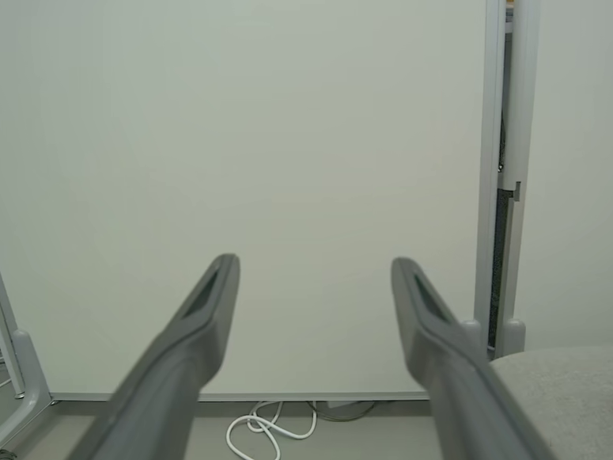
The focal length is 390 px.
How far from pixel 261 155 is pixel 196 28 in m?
0.226

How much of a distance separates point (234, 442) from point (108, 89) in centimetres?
73.0

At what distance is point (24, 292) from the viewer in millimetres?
825

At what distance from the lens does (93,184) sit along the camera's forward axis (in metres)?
0.740

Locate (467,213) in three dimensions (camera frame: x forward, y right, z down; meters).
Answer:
(0.674, 0.282, -0.029)

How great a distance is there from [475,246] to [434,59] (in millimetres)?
325

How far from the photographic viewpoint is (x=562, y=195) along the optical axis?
646 mm

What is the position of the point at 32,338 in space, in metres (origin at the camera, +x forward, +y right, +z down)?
(0.856, -0.615, 0.243)

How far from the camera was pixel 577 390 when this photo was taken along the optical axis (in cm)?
35.8

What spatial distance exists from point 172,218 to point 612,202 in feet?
2.582

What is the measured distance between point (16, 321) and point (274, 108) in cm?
74.0

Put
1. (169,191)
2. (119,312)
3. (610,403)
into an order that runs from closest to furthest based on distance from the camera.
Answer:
1. (610,403)
2. (169,191)
3. (119,312)

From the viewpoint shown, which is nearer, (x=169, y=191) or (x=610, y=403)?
(x=610, y=403)

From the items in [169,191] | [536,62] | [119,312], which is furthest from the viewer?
[119,312]

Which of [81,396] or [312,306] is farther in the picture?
[81,396]

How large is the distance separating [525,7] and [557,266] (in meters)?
0.434

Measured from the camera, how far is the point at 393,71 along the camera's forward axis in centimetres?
62.9

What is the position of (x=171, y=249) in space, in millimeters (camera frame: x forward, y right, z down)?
(758, -265, 39)

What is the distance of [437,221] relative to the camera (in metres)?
0.684

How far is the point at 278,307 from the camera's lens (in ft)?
2.512

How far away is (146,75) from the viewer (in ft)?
2.218

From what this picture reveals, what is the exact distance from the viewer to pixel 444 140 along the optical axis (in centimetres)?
64.7

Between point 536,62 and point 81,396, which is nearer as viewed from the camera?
point 536,62
